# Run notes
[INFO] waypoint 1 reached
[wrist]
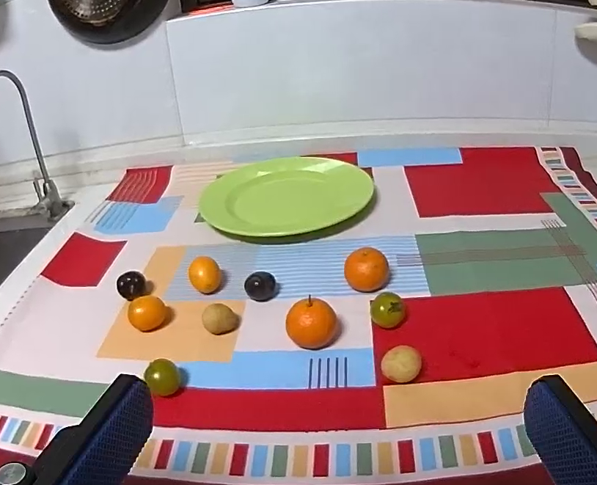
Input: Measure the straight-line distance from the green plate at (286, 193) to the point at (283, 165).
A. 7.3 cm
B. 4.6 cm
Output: A.
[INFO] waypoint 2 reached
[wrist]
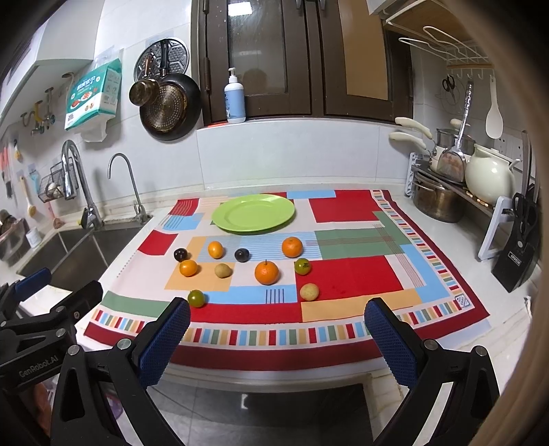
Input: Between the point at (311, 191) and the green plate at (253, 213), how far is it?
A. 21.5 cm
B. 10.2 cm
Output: A.
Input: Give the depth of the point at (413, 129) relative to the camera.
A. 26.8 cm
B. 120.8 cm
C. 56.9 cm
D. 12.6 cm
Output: C.
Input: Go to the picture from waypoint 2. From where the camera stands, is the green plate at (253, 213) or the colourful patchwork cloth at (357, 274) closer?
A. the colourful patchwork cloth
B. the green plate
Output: A.
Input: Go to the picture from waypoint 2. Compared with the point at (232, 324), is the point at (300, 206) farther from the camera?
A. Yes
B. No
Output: A.
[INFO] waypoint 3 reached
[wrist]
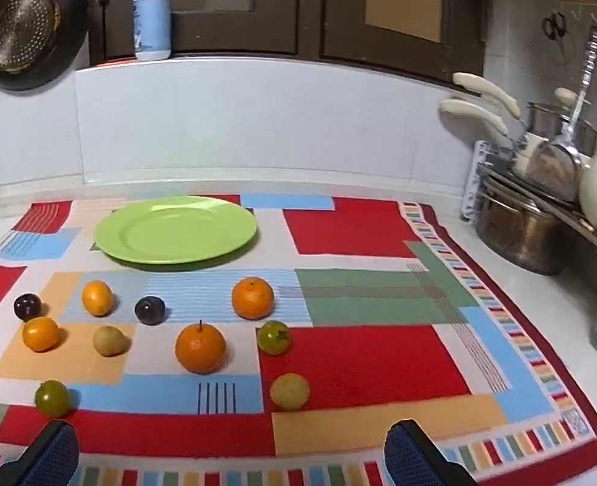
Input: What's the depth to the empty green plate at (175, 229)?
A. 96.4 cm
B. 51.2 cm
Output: B.
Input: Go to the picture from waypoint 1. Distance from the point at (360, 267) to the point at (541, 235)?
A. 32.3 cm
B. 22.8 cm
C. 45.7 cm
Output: B.
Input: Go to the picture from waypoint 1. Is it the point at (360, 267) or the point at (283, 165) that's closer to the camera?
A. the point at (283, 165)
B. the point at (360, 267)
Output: B.
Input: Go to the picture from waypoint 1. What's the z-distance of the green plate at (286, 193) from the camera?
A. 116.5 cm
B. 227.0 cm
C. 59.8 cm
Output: C.
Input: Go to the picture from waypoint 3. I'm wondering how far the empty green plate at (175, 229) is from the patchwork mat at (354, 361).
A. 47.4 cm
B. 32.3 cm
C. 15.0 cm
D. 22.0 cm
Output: B.
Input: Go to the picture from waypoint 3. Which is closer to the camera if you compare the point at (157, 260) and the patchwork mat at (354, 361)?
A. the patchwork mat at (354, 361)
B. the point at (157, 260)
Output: A.
